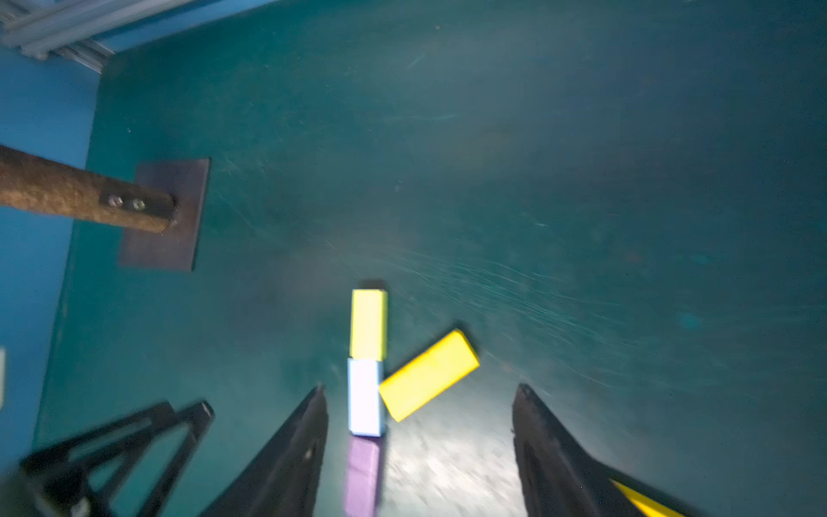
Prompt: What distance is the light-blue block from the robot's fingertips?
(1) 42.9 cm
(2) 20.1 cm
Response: (2) 20.1 cm

